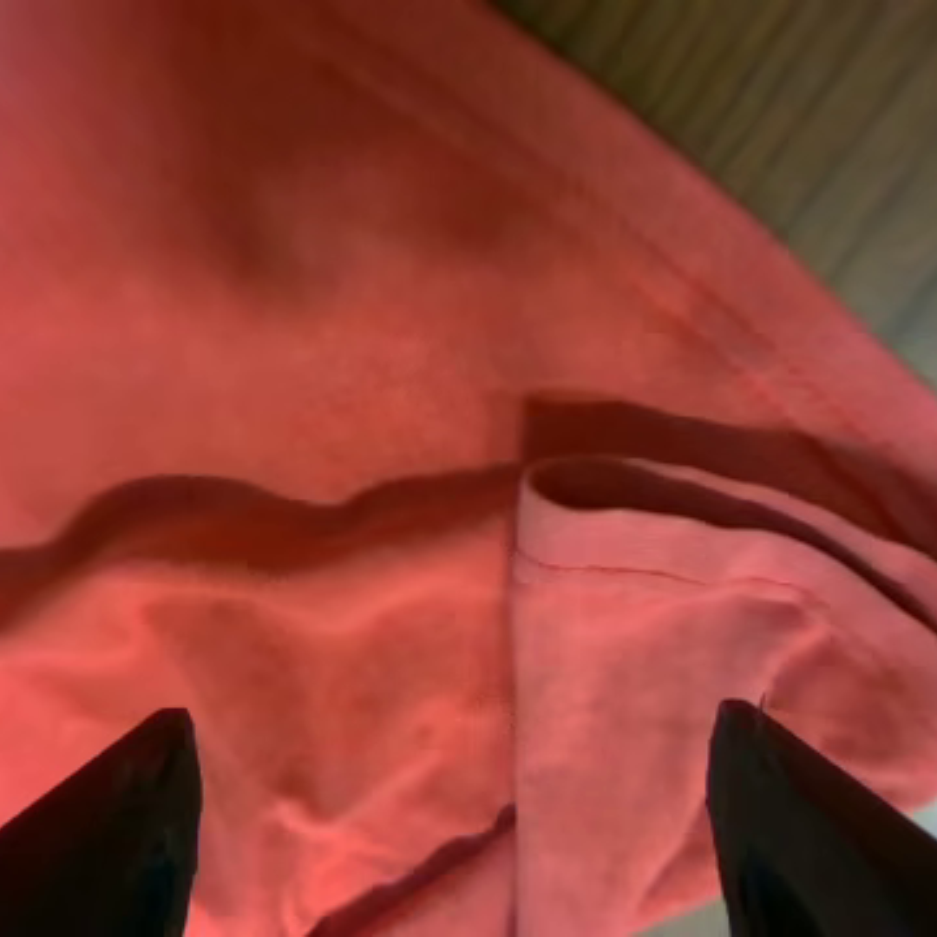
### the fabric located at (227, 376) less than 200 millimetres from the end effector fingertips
yes

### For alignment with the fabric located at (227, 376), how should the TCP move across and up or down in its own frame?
left: 40 millimetres; up: 22 millimetres

